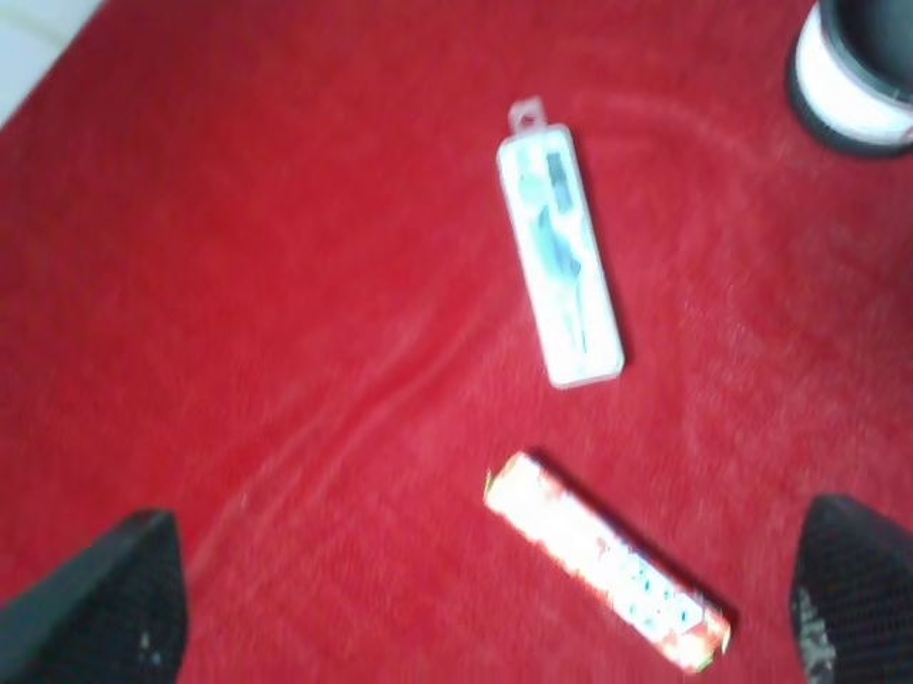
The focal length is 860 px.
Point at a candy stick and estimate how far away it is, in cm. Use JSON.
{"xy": [607, 563], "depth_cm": 41.3}
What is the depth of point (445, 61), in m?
0.449
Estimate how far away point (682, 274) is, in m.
0.427
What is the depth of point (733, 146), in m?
0.424
